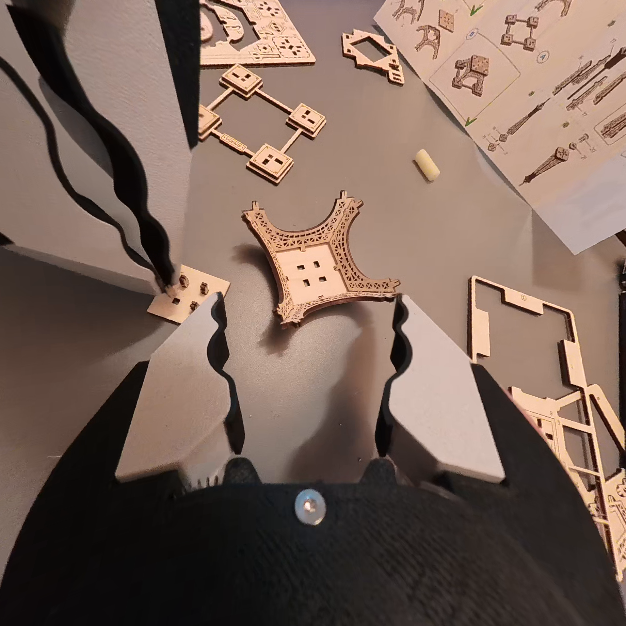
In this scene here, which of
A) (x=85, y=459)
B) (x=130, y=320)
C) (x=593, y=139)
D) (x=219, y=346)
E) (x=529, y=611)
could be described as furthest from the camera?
(x=593, y=139)

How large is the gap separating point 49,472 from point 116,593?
110 mm

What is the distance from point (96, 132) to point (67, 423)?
11.6 centimetres

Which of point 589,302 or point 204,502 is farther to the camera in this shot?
point 589,302

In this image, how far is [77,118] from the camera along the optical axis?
9.0 cm

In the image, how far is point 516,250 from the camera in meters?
0.231

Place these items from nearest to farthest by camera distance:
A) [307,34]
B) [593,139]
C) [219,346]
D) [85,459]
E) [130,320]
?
[85,459] < [219,346] < [130,320] < [593,139] < [307,34]

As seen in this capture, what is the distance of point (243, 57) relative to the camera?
22.6 centimetres

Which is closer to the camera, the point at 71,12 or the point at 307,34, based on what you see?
the point at 71,12

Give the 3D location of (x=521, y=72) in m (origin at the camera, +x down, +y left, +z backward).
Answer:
(-0.209, -0.182, -0.243)

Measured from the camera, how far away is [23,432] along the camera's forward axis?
11.3cm

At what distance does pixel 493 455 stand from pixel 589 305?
25.5 cm

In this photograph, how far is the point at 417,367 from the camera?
86 millimetres

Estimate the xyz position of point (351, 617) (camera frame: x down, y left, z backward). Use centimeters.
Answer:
(4.3, -0.5, -3.8)

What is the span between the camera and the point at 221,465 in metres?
0.071

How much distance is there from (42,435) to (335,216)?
179 millimetres

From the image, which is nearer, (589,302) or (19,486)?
(19,486)

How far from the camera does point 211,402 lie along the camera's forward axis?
7.3 cm

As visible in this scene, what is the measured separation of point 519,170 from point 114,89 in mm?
310

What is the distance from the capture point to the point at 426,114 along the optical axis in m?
0.268

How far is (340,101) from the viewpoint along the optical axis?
24.2 cm

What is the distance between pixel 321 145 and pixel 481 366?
0.668 feet

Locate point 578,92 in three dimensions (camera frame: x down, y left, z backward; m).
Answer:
(-0.176, -0.212, -0.224)
